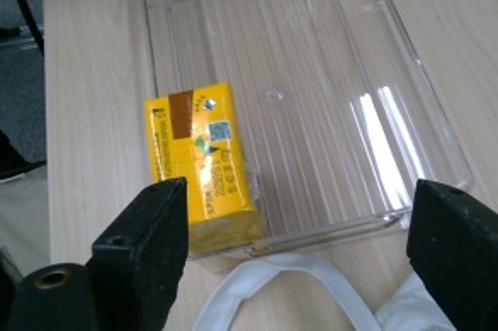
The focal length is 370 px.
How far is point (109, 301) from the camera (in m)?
0.068
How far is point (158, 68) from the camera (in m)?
0.317
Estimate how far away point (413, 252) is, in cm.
9.7
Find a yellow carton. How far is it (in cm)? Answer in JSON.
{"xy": [194, 146], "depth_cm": 15.8}
